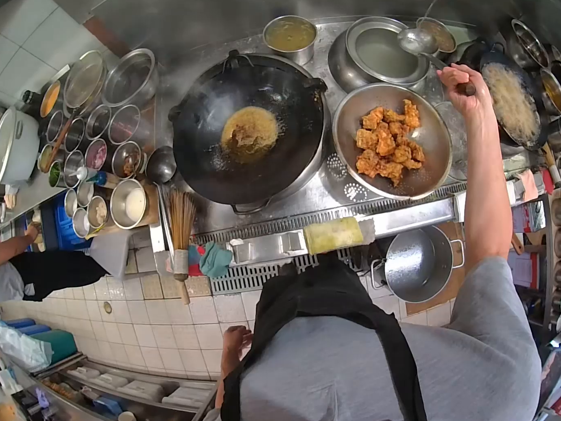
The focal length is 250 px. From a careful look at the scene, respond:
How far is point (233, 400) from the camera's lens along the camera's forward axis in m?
0.245

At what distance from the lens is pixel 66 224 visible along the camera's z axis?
1.106m

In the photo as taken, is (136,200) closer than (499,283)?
No

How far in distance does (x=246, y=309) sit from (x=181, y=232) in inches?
36.86

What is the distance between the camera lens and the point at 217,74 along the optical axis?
27.63 inches

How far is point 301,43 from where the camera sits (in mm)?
740

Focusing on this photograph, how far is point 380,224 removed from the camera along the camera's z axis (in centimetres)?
73.0

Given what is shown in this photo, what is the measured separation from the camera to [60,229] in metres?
1.098

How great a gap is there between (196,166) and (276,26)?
61.4cm

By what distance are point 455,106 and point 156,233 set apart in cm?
93.5

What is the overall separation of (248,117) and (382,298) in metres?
1.386

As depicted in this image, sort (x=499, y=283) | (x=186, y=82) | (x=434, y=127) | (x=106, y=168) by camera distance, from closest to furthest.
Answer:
(x=499, y=283)
(x=434, y=127)
(x=106, y=168)
(x=186, y=82)

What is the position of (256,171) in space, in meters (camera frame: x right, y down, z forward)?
(-0.072, -0.114, 0.737)

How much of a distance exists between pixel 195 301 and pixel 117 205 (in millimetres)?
1032

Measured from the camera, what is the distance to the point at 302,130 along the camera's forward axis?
26.89 inches

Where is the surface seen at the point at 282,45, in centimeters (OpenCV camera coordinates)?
(0.3, -59.1, 75.6)

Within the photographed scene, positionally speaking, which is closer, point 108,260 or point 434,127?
point 434,127

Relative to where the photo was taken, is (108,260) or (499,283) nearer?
(499,283)

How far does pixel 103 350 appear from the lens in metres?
1.541

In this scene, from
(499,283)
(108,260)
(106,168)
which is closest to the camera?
(499,283)

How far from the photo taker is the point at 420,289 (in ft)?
2.831

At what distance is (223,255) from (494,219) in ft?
2.256

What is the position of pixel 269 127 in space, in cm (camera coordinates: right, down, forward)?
(-3.6, -26.6, 77.0)
